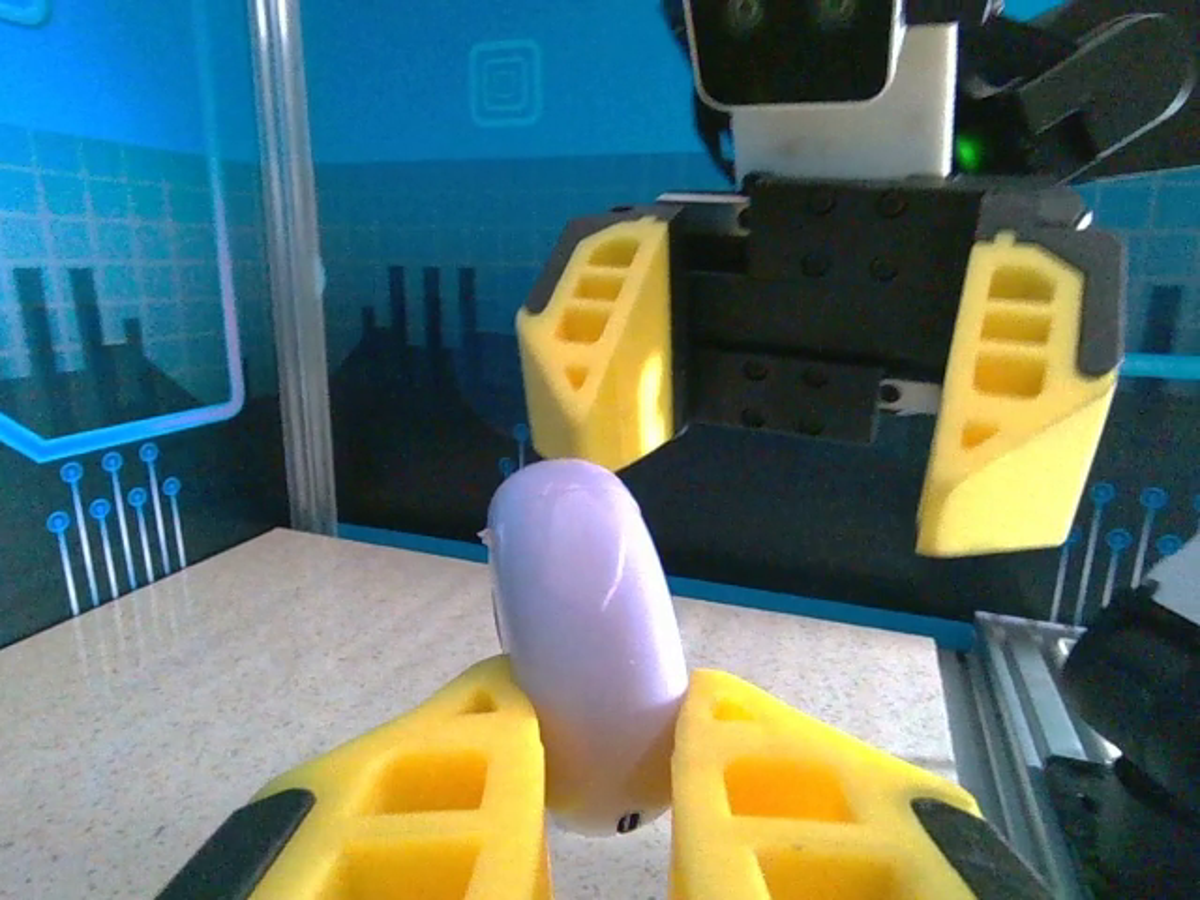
From end to end, how long is the case at (584,645)?
About 0.044 m.
At what distance from the camera does the case at (584,645) appear?
About 0.079 m.
Estimate the case at (584,645)'s real width, not how big it looks in the image.
About 0.019 m.
